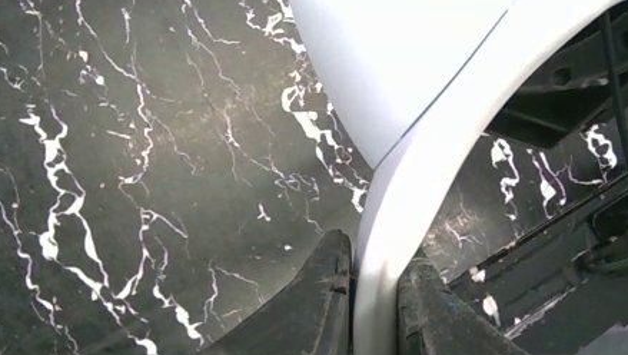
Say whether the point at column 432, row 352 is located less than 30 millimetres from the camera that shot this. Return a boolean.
False
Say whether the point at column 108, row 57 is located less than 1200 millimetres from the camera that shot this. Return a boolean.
True
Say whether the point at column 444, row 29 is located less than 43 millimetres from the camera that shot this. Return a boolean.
False
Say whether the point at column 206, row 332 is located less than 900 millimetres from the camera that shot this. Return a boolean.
True
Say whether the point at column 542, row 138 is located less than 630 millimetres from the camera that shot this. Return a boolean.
True
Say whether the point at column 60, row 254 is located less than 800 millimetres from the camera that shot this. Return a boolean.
True
